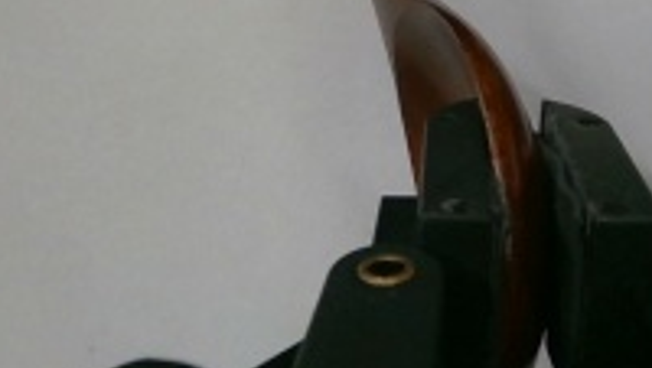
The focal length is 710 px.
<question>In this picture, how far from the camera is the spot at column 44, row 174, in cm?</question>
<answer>19.7 cm</answer>
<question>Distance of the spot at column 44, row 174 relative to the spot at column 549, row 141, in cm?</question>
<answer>14.8 cm</answer>
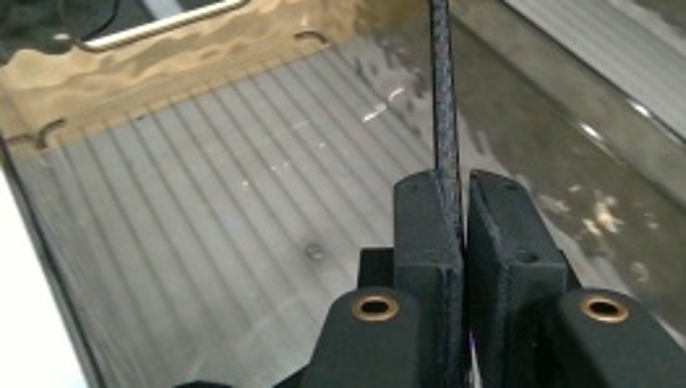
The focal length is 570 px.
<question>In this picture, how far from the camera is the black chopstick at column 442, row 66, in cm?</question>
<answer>12.2 cm</answer>
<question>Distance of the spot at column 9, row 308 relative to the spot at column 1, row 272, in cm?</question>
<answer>1.7 cm</answer>
